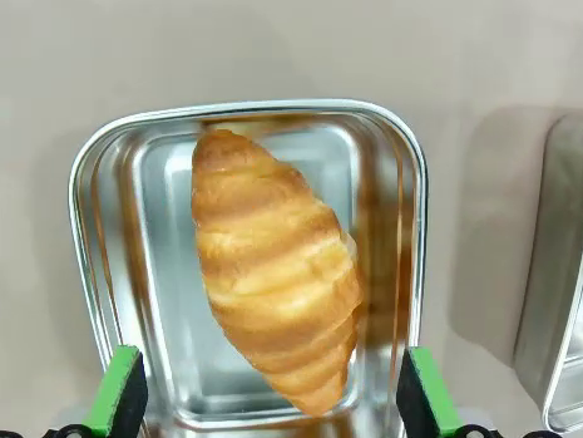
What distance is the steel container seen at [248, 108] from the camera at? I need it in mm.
147 mm

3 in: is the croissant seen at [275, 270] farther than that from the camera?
yes

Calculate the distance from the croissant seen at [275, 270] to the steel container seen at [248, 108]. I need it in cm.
6.2 cm

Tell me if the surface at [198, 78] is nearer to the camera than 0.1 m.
no

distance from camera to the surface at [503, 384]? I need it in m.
0.262 m

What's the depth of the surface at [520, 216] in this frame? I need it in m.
0.230 m

